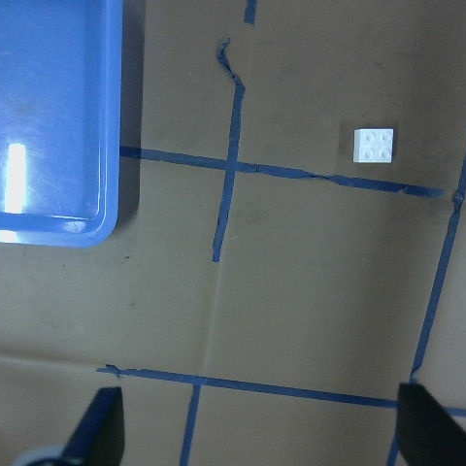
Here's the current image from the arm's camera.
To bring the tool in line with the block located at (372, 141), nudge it right.
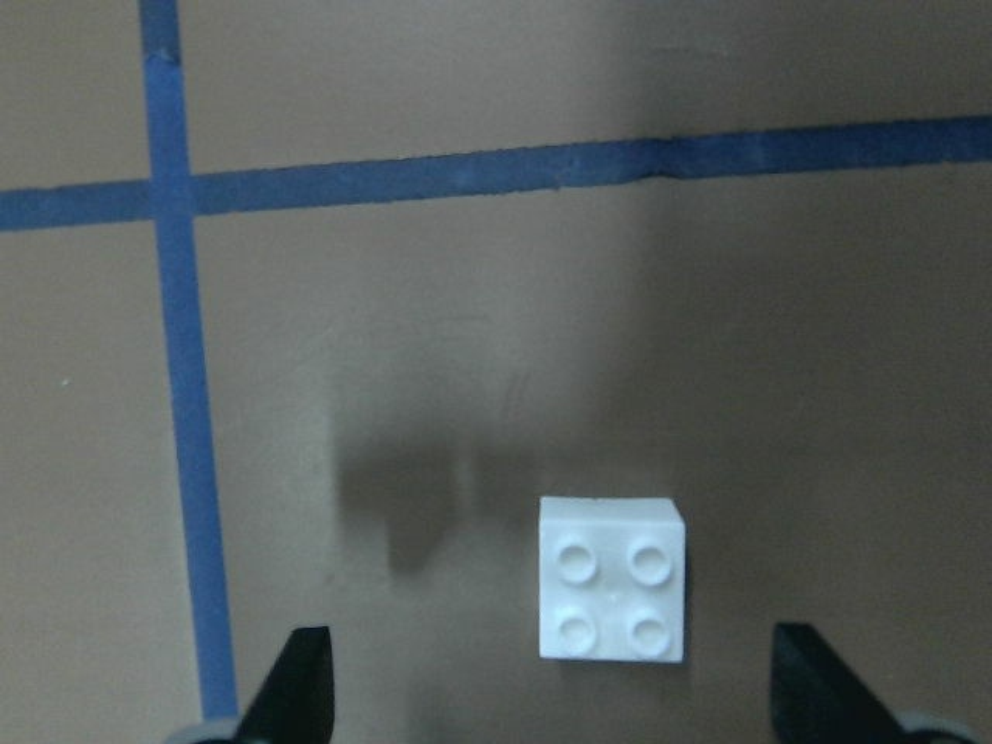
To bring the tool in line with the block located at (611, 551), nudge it right.
